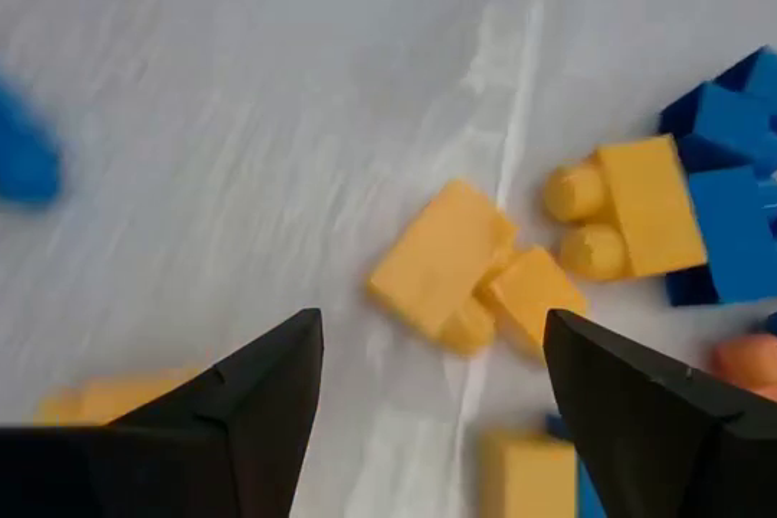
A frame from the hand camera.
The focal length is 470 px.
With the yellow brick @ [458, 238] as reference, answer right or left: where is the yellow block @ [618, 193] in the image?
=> right
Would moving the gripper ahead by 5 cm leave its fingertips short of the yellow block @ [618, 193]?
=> yes
